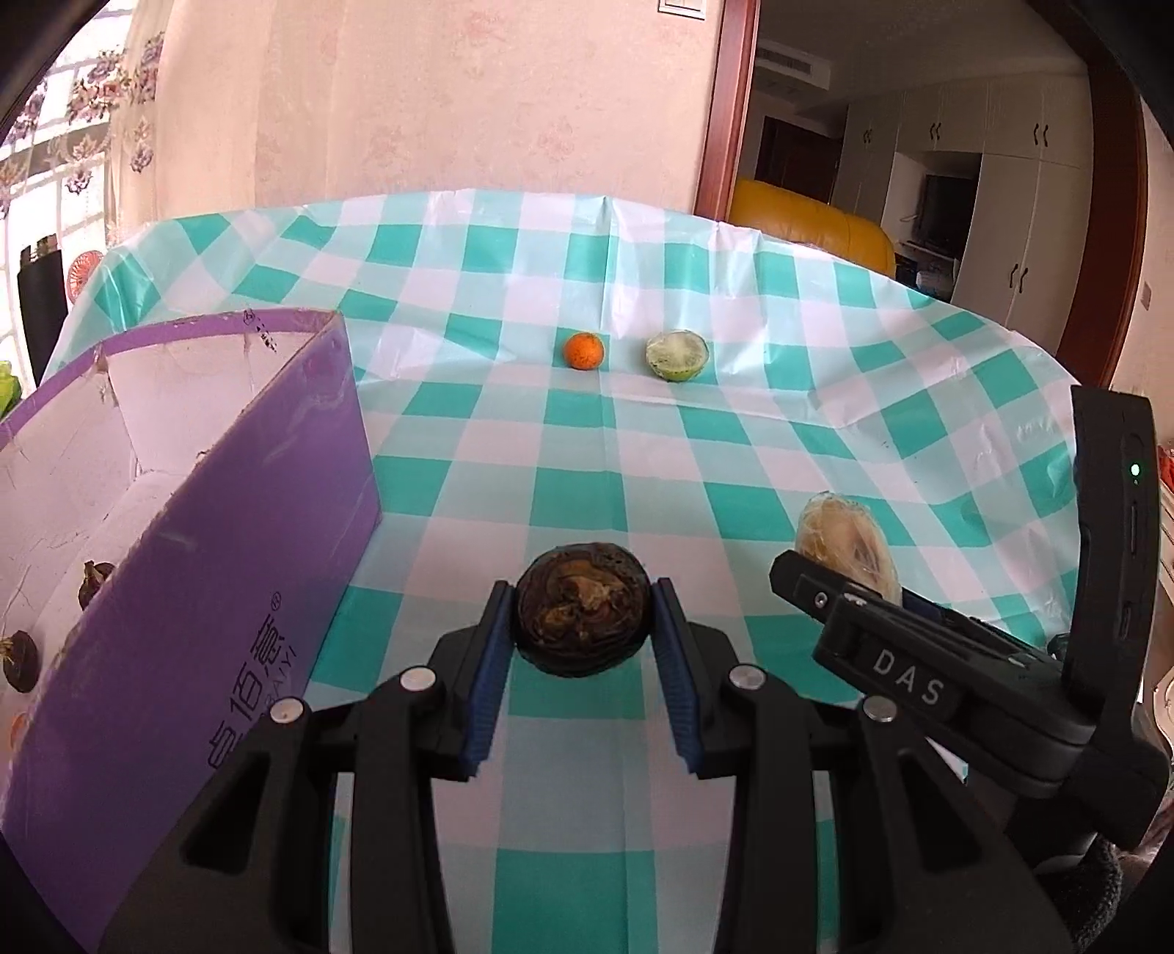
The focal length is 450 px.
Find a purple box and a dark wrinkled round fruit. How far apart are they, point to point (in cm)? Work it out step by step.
Purple box: pixel (221, 558), depth ≈ 9.6 cm
Dark wrinkled round fruit: pixel (584, 617), depth ≈ 10.4 cm
Gap across the image ≈ 10.3 cm
Depth gap = 10.4 - 9.6 = 0.8 cm
Distance = √(gap across the image² + depth gap²) = √(10.3² + 0.8²) = 10.3 cm
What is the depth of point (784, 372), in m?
0.448
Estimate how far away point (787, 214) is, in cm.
116.3
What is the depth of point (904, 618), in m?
0.095
